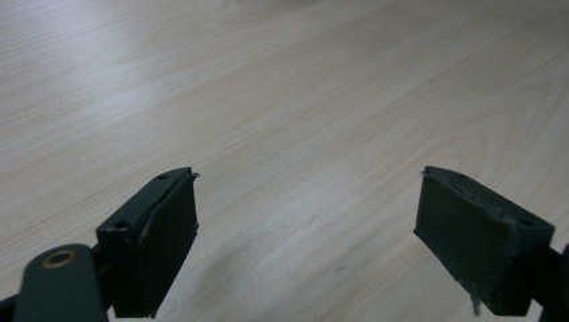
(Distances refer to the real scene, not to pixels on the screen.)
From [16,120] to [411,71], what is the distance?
0.775ft

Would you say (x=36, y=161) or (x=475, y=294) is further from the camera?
(x=36, y=161)

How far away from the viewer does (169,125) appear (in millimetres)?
160

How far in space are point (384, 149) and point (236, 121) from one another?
0.266 feet

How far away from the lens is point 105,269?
60 millimetres

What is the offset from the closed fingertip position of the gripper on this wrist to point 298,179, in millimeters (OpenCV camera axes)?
(-3, 1, 27)

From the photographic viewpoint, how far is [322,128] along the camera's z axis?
160 mm

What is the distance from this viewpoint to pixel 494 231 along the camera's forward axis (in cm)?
6.5

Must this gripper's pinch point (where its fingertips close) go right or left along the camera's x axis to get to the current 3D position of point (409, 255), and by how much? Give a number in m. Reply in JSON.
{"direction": "right", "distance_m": 0.042}

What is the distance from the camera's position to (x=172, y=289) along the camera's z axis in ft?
0.361

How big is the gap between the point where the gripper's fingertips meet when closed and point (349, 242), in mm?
33

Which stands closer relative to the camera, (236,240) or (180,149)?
(236,240)

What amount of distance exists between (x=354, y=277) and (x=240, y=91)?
121mm

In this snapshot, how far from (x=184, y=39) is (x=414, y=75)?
16.1 cm

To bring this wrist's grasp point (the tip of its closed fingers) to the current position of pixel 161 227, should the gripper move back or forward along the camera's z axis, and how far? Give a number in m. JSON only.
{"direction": "back", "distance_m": 0.042}

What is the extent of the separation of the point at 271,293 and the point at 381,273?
4.4 centimetres

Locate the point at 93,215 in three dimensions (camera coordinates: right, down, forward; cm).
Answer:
(-8.4, 2.4, 12.7)

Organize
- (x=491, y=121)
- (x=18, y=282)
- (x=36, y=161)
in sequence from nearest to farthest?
1. (x=18, y=282)
2. (x=36, y=161)
3. (x=491, y=121)

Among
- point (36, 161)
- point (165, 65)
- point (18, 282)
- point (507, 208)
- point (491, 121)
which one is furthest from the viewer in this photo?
point (165, 65)

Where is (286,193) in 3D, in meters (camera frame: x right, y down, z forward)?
(0.001, 0.015, 0.136)

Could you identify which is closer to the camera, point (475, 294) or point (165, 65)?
point (475, 294)

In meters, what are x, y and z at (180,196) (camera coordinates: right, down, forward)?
(-0.029, 0.010, 0.082)

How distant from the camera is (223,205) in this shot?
0.431ft

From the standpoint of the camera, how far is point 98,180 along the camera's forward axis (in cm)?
13.8

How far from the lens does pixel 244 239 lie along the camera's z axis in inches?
4.82

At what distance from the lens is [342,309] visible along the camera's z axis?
10.7cm

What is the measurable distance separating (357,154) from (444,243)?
73 mm
